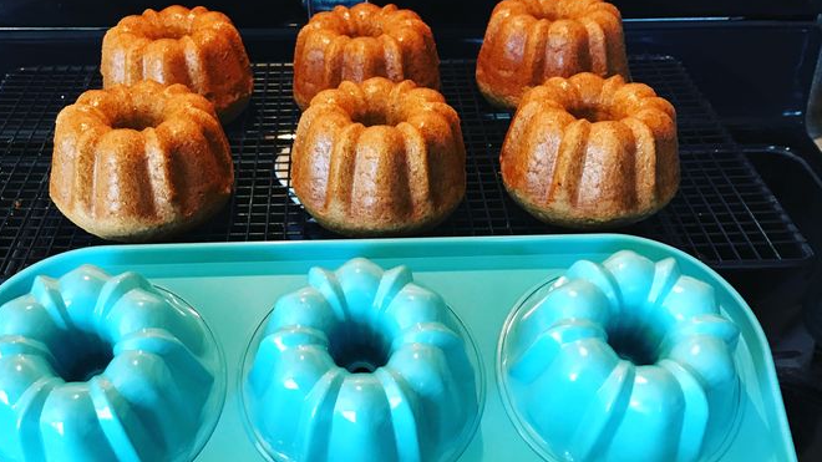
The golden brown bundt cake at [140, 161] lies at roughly 0.615m from the camera.
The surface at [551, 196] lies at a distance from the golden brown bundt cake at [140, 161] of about 0.201m.
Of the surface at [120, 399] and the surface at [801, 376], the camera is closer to the surface at [120, 399].
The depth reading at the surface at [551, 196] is 0.631m.
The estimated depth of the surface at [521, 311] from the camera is 0.560m.
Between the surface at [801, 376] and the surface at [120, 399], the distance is 0.306m.
